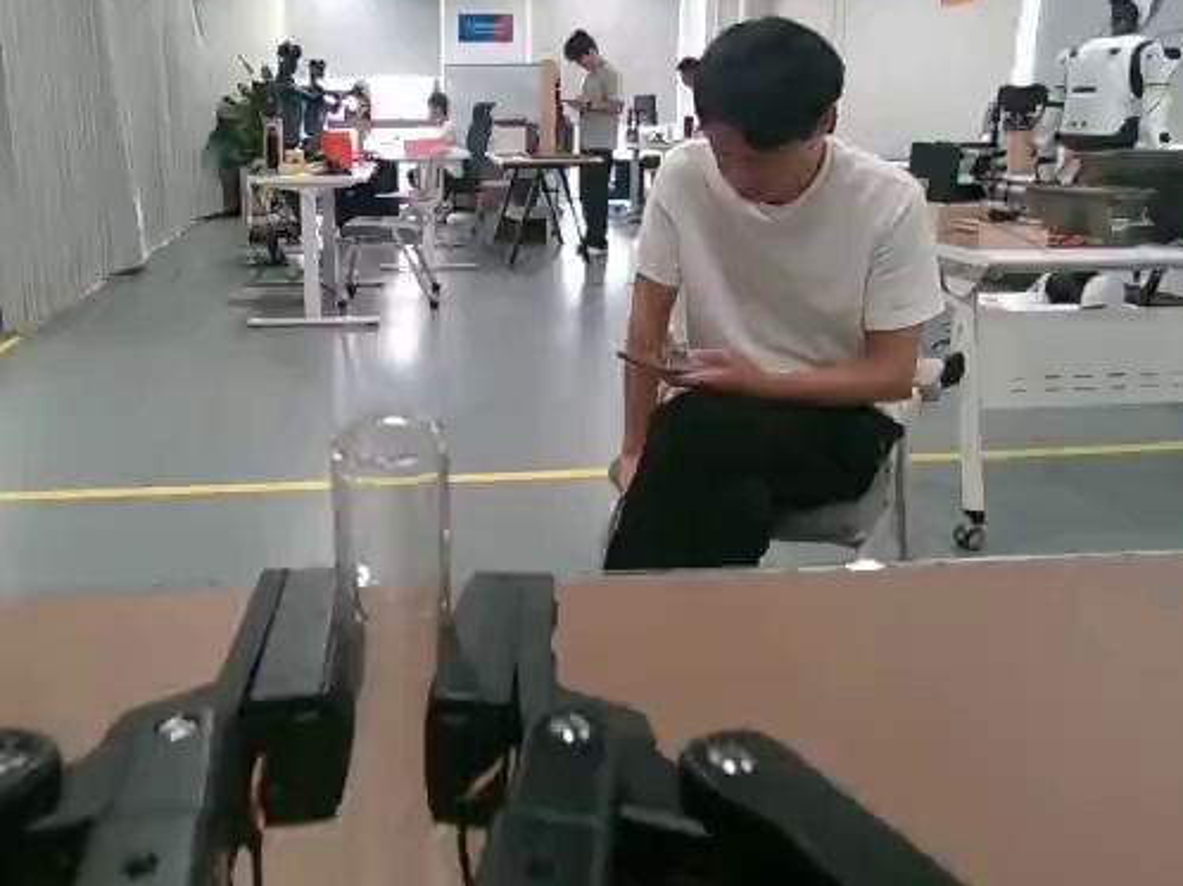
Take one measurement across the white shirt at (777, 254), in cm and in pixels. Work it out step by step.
Physical span: about 45.0 cm
Edges: (639, 257), (934, 252)
Apparent span = sqrt((934 - 639)^2 + (257 - 252)^2) = 295 px
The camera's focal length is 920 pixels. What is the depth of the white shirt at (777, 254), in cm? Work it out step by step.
Depth = focal length * physical span / apparent span = 920 * 45.0 / 295 = 140.3 cm
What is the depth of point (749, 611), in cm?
62.8
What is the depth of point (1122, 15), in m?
3.372
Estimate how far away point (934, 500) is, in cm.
255.3
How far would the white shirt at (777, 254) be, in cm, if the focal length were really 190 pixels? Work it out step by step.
Depth = focal length * physical span / apparent span = 190 * 45.0 / 295 = 29.0 cm
